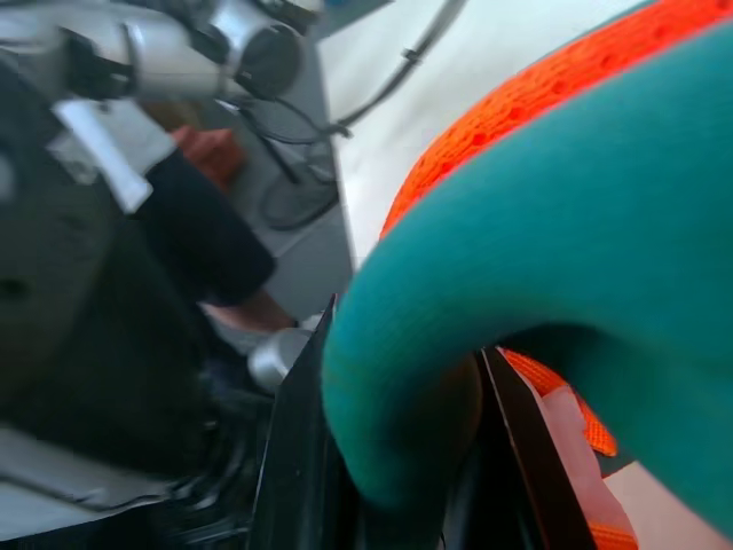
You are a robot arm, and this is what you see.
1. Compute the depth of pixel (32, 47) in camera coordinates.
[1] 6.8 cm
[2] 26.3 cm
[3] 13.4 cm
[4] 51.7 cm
2
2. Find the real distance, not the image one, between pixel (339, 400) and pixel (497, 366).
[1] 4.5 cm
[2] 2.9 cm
2
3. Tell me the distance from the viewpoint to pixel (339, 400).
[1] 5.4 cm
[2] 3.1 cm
1
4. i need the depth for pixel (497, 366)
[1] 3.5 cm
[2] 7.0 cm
2
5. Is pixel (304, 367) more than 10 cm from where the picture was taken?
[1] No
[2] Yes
1
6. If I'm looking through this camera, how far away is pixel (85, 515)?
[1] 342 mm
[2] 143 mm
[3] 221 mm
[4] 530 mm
3
